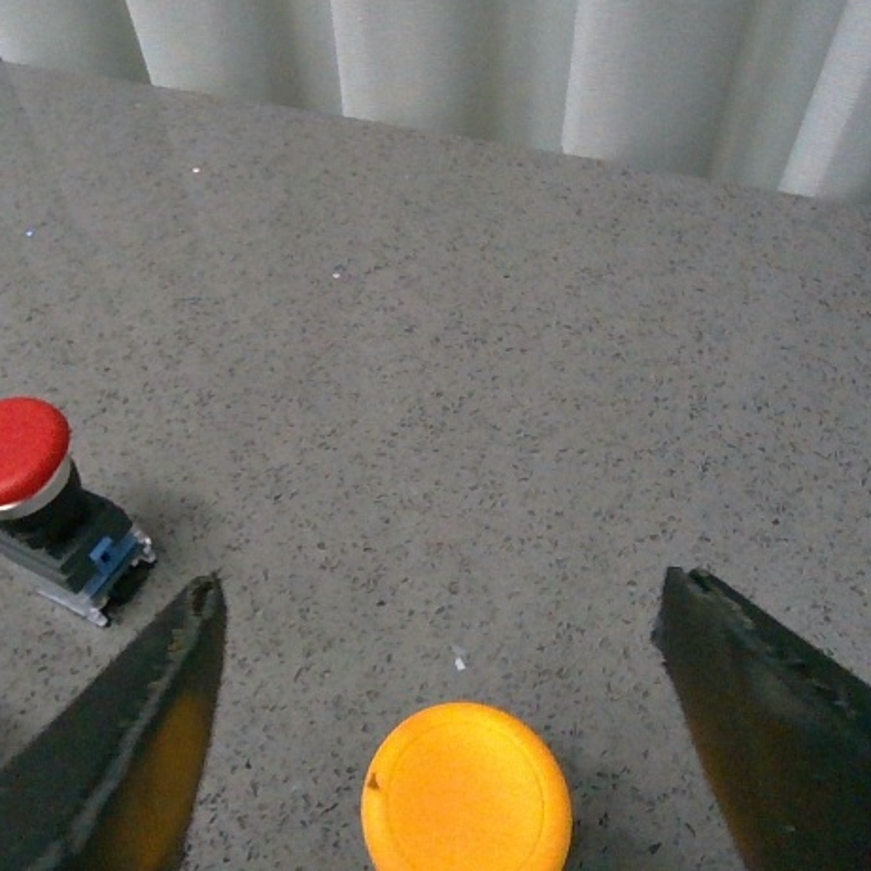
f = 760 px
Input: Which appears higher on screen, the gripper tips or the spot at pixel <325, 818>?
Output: the gripper tips
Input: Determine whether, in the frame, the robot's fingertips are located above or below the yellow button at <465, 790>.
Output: above
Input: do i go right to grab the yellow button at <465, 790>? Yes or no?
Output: yes
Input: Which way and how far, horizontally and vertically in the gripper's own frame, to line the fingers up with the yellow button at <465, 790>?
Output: right by 13 mm, then down by 59 mm
